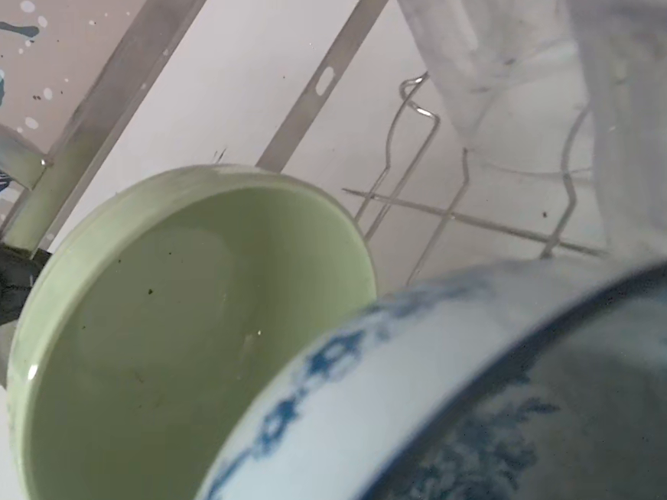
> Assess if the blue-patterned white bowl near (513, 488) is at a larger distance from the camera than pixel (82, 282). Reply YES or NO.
YES
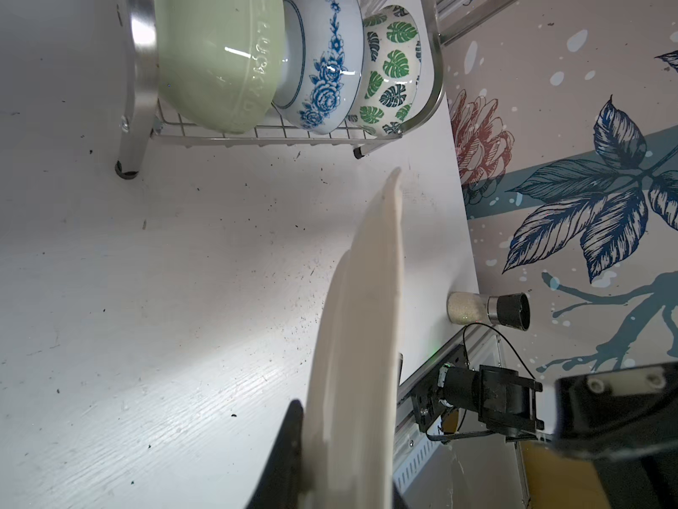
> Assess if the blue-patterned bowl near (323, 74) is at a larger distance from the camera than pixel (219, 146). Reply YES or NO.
NO
